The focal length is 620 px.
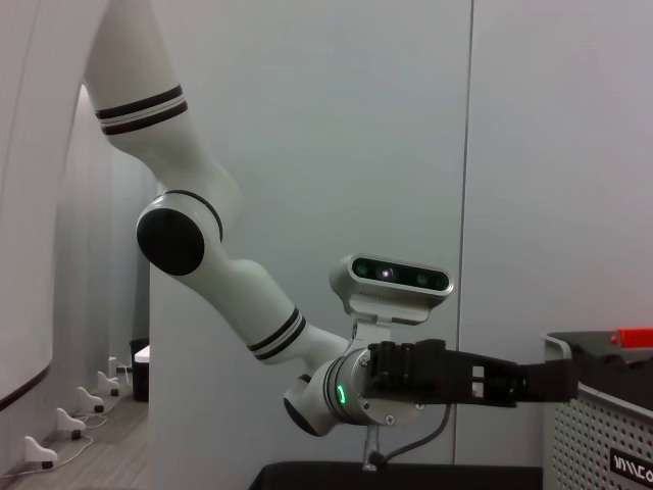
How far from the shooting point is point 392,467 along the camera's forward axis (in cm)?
77.9

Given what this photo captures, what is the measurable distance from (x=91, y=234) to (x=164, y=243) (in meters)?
1.89

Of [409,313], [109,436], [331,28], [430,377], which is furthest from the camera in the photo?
[109,436]

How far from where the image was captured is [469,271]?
2.523ft

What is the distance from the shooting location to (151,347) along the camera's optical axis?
0.75 m

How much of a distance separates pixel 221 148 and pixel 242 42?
0.13 meters

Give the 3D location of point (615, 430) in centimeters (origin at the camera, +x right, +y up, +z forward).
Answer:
(25.6, -16.6, 56.5)

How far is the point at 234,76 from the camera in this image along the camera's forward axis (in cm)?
72.9

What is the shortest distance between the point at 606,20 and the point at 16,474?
6.203 feet

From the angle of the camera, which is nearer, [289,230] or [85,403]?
[289,230]

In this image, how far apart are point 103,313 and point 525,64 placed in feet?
6.64

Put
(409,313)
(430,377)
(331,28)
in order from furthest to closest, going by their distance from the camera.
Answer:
(331,28) > (409,313) > (430,377)

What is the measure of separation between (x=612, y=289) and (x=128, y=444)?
1726 millimetres

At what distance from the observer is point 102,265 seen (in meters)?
2.33

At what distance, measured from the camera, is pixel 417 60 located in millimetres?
747

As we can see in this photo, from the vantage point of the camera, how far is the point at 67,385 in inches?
84.84

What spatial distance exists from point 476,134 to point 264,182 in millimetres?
266

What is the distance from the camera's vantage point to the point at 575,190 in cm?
77.5

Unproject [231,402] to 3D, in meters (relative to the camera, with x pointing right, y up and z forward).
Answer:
(-0.125, -0.191, 0.760)

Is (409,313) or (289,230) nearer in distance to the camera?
(409,313)

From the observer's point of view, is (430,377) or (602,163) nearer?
(430,377)

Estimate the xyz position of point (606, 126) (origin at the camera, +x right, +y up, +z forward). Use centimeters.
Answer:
(33.9, 15.0, 77.3)

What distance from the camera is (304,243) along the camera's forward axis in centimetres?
74.9
